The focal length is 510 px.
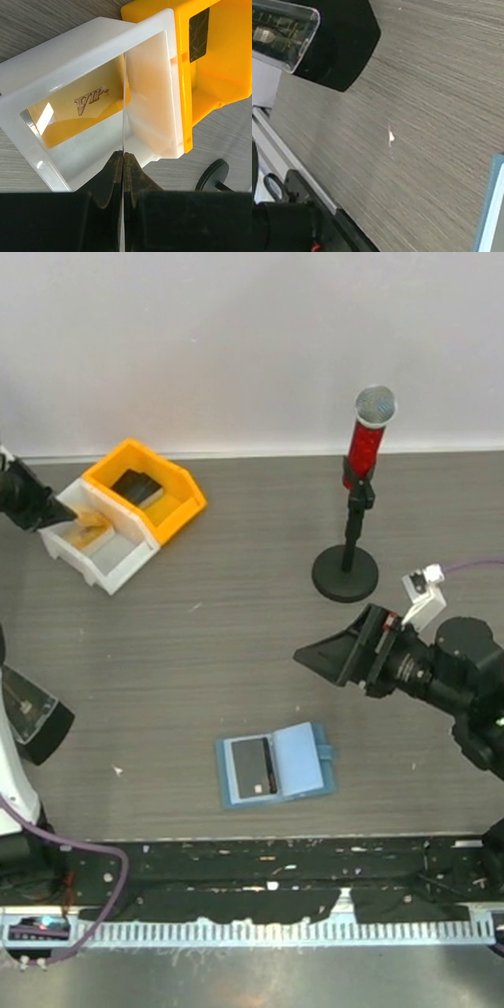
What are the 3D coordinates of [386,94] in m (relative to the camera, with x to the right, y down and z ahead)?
(0.009, -0.031, 0.501)

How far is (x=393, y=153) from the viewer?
478 mm

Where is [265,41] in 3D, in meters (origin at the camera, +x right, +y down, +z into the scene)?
(-0.112, -0.085, 0.510)

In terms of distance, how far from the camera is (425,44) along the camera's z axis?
45.7 cm

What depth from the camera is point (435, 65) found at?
0.441 meters

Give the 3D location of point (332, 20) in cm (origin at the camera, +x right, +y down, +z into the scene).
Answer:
(-4.5, -10.6, 50.8)

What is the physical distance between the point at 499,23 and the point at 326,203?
0.297m

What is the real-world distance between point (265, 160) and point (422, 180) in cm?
37.8

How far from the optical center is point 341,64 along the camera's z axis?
0.539 meters

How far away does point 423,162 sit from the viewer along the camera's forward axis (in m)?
0.438

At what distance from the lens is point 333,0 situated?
526 millimetres

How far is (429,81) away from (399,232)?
0.445 feet

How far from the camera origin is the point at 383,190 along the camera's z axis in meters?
0.486

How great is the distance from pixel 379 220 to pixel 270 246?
126 mm

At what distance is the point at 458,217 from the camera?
1.289 ft

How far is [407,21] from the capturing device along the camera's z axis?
1.595 feet
